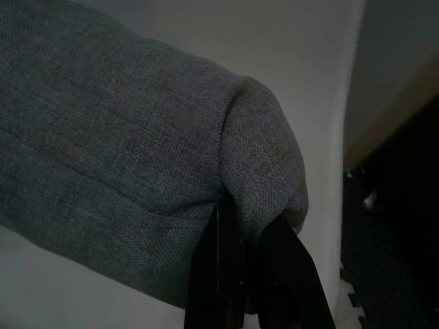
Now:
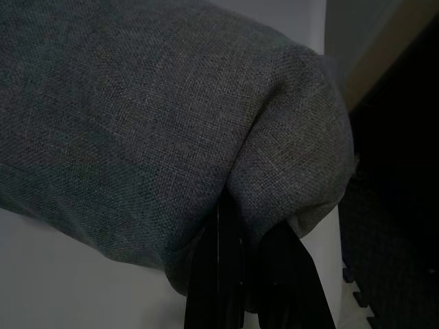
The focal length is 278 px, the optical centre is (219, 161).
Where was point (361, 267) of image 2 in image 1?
[369, 295]
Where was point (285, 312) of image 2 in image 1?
on the gripper
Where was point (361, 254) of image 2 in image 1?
[369, 283]
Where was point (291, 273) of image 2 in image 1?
on the gripper
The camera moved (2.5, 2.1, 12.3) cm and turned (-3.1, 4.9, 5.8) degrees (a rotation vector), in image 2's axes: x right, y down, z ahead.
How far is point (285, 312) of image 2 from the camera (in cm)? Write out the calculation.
In image 1: it moves with the camera, so can't triangulate
Depth by eye: about 6.5 cm
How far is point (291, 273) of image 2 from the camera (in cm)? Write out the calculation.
In image 1: it moves with the camera, so can't triangulate
Depth by eye: about 6.7 cm
